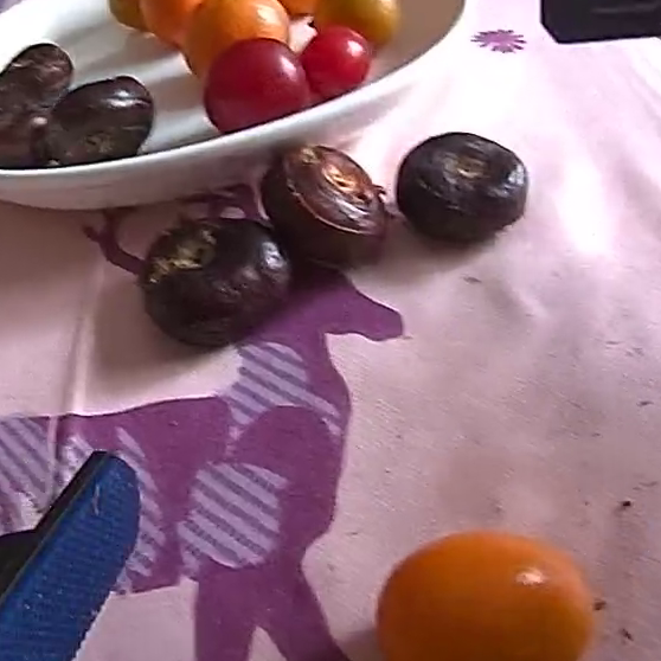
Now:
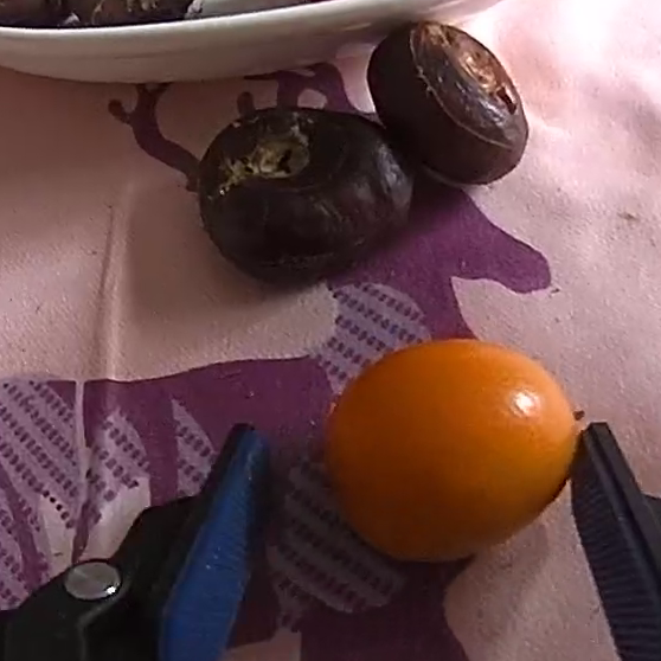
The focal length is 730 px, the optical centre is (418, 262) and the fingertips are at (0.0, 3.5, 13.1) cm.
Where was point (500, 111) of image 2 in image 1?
[355, 207]
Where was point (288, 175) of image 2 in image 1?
[200, 266]
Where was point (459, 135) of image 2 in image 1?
[322, 227]
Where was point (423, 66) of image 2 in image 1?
[292, 179]
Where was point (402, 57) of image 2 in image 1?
[279, 174]
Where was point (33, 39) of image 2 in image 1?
[20, 178]
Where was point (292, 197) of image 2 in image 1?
[200, 280]
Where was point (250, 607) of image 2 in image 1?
[160, 564]
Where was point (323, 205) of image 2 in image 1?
[221, 284]
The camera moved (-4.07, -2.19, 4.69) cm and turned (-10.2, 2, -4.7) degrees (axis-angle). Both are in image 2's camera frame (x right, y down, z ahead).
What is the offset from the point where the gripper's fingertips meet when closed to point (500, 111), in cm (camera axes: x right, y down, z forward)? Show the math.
Same point in image 1: (355, 207)
Lens distortion: small
Corrected for the turn = (355, 207) rotated by (10.2, -2, 4.7) degrees = (337, 66)
Parallax in x = 337 - 500 = -163 px
Pixels from centre = 337 - 418 = -81 px
Depth = (focal length · move right - pixels from centre · move ahead) / parallax = (730 · (-4.07) - (-81) · 4.69) / (-163) = (-2971.1 - (-379.89)) / (-163) = -2591.21 / (-163) = 15.9 cm
Right of the camera = (x - centre x) · depth / focal length = (500 - 418) · 15.9 / 730 = 1.8 cm
Down from the camera = (y - centre y) · depth / focal length = (111 - 262) · 15.9 / 730 = -3.3 cm
From the fingertips = (right, down, depth) - fingertips = (1.8, -3.3, 15.9) - (0.0, 3.5, 13.1) = (1.8, -6.8, 2.8) cm
Between the fingers? no
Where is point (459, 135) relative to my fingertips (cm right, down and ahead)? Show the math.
Same point in image 1: (322, 227)
Lens distortion: small
Corrected for the turn = (322, 227) rotated by (10.2, -2, 4.7) degrees = (302, 85)
Parallax in x = 302 - 459 = -157 px
Pixels from centre = 302 - 418 = -116 px
Depth = (focal length · move right - pixels from centre · move ahead) / parallax = (730 · (-4.07) - (-116) · 4.69) / (-157) = (-2971.1 - (-544.04)) / (-157) = -2427.06 / (-157) = 15.5 cm
Right of the camera = (x - centre x) · depth / focal length = (459 - 418) · 15.5 / 730 = 0.9 cm
Down from the camera = (y - centre y) · depth / focal length = (135 - 262) · 15.5 / 730 = -2.7 cm
From the fingertips = (right, down, depth) - fingertips = (0.9, -2.7, 15.5) - (0.0, 3.5, 13.1) = (0.9, -6.2, 2.4) cm
Between the fingers? no
